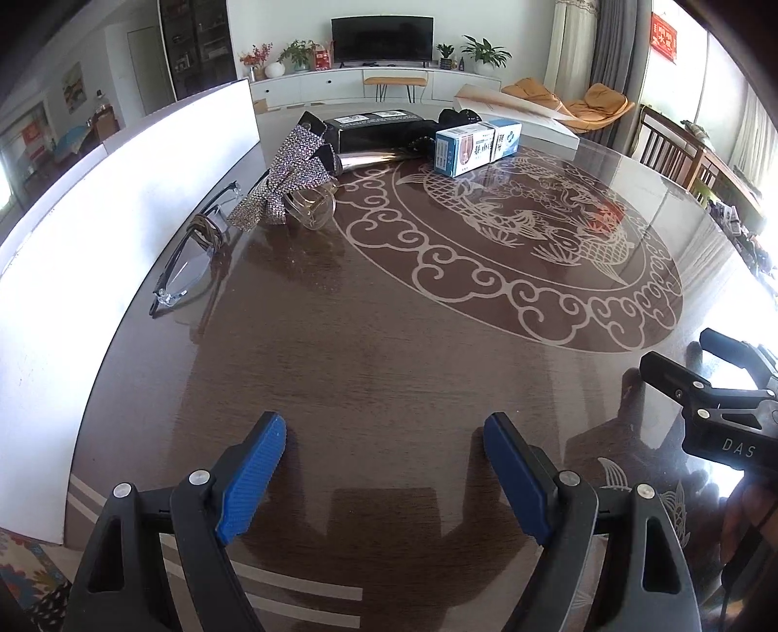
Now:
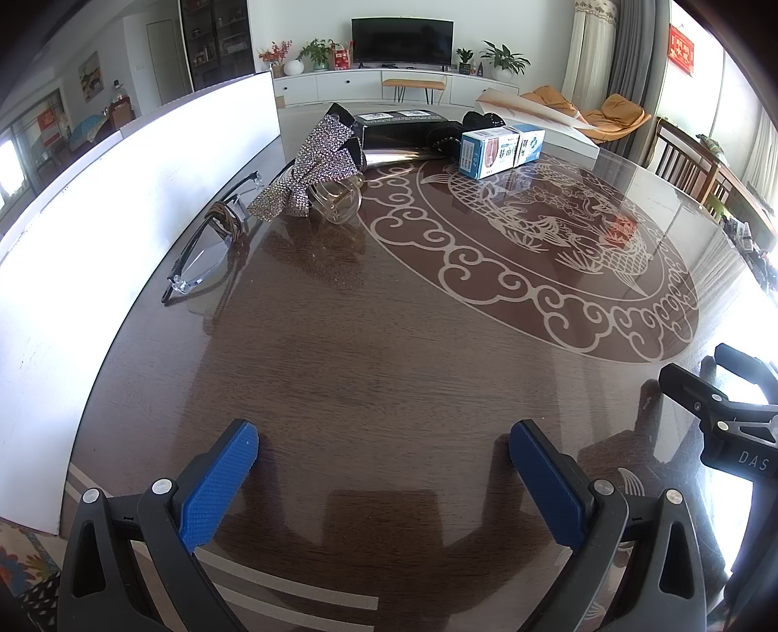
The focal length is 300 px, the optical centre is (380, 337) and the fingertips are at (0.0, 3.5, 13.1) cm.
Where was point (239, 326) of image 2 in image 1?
[224, 334]
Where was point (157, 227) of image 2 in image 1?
[142, 241]
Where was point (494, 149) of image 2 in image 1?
[469, 146]
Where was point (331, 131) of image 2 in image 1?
[302, 141]
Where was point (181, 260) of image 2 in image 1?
[166, 273]
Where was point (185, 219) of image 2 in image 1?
[169, 232]
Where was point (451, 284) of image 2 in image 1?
[425, 284]
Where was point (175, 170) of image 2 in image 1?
[157, 185]
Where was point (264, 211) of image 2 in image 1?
[243, 221]
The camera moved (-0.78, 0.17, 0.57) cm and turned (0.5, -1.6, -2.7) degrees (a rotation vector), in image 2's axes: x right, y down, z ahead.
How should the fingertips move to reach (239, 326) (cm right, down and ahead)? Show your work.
Same point in image 1: (224, 334)
Lens distortion: too large to triangulate
Depth by eye ≈ 14.7 cm
Right of the camera ≈ -7.5 cm
Down from the camera ≈ -0.6 cm
Offset = (right, down, depth) − fingertips = (-7.5, -0.6, 14.7) − (0.0, 3.5, 13.1) = (-7.5, -4.1, 1.6) cm
Between the fingers? no
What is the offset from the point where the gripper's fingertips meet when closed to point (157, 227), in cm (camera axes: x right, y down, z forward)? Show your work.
Same point in image 1: (142, 241)
Lens distortion: too large to triangulate
Depth by eye ≈ 16.9 cm
Right of the camera ≈ -17.0 cm
Down from the camera ≈ -8.3 cm
Offset = (right, down, depth) − fingertips = (-17.0, -8.3, 16.9) − (0.0, 3.5, 13.1) = (-17.0, -11.8, 3.8) cm
Between the fingers? no
